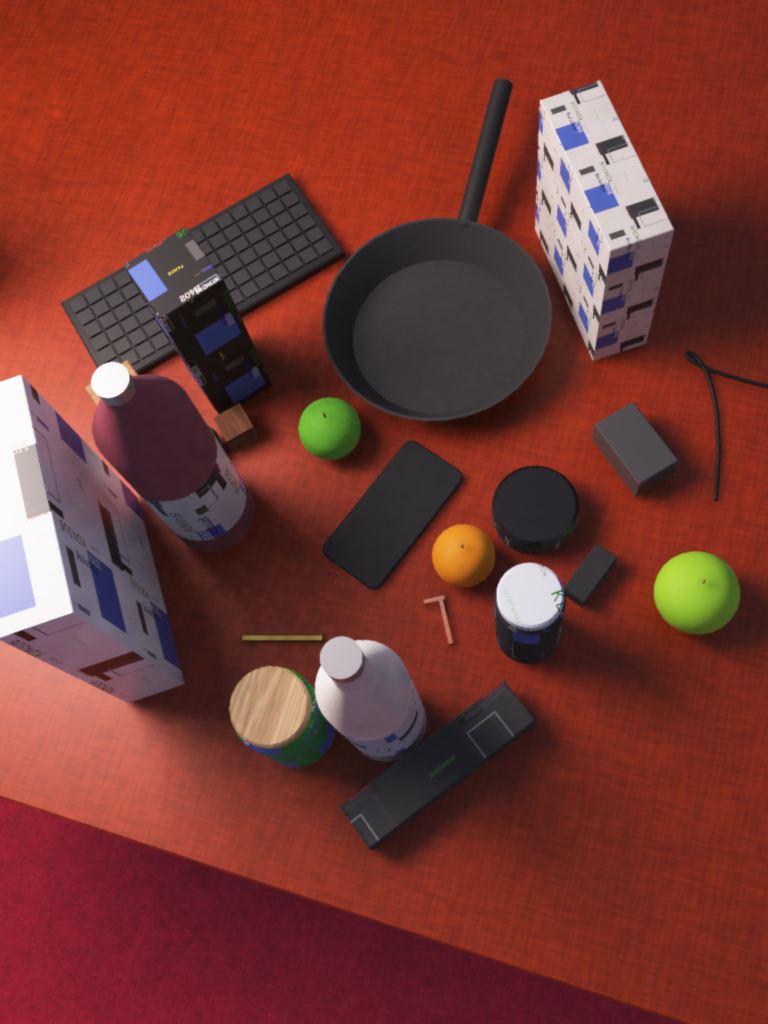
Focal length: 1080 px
point <248, 485> camera depth (m): 1.13
point <570, 557>–the can at pixel <535, 510> distance (m): 0.06
distance from camera to point <570, 557> (m): 1.07
Distance (the box at pixel <437, 765>, the bottle at pixel <370, 698>) (m): 0.20
range to point <444, 495> (m): 1.10
camera distance the can at pixel <535, 510> minus the bottle at pixel <370, 698> (m): 0.24
